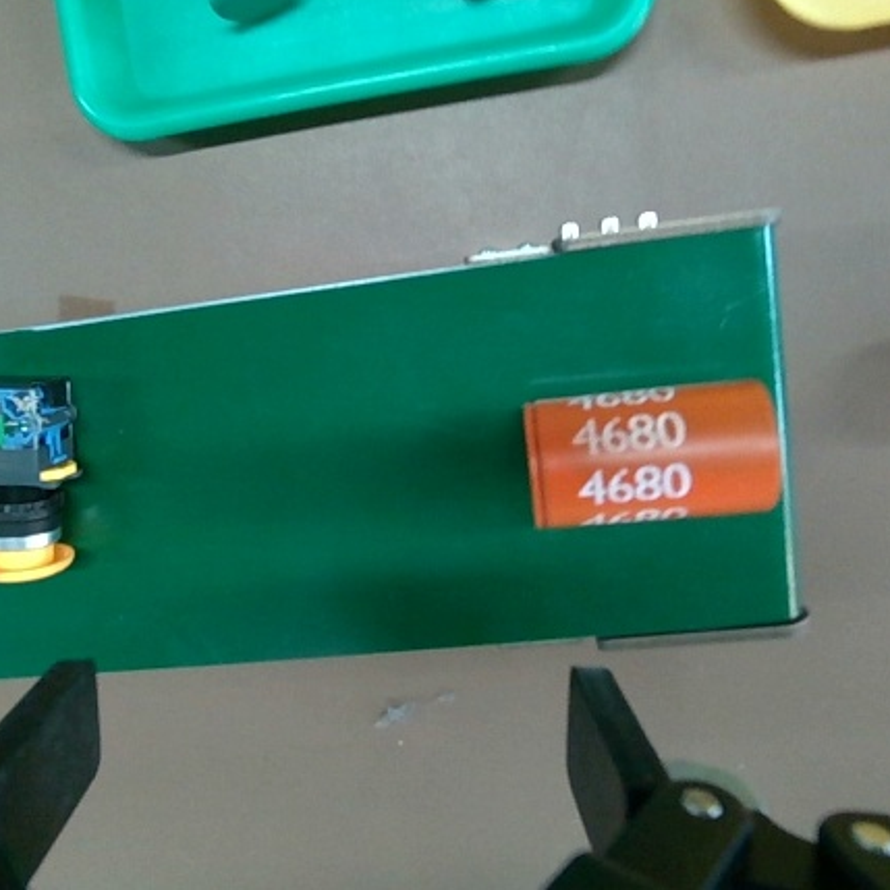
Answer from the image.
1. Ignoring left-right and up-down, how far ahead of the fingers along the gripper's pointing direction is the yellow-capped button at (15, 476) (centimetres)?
Roughly 15 centimetres
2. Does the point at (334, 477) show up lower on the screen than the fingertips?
No
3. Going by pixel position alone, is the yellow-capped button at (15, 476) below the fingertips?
No
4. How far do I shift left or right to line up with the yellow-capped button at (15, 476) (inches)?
Left: 5 inches
